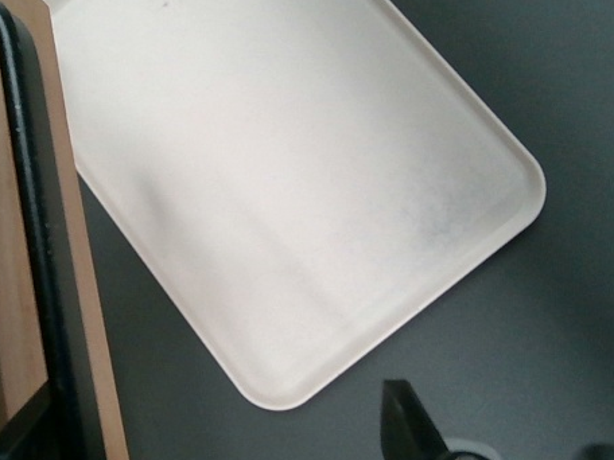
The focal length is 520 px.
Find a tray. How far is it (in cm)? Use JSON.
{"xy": [288, 156], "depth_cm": 37.7}
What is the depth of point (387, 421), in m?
0.128
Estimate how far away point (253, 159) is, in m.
0.381
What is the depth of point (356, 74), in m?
0.375
